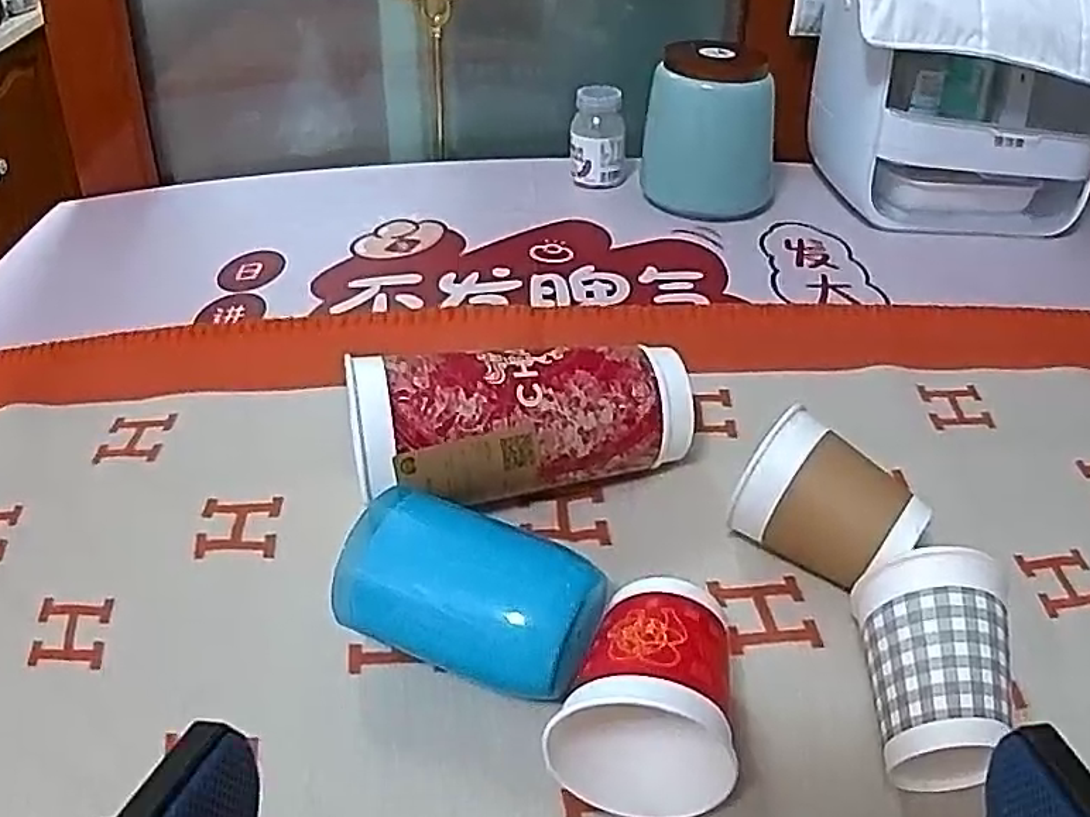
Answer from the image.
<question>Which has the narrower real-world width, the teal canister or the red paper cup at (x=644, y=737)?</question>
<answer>The red paper cup</answer>
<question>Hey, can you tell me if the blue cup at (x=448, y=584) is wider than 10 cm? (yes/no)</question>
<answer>No</answer>
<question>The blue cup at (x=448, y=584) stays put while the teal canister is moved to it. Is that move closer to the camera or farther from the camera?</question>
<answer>Closer</answer>
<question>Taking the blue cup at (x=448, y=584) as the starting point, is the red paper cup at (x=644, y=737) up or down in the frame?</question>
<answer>Down</answer>
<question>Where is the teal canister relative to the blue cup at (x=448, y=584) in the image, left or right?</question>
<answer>Right</answer>
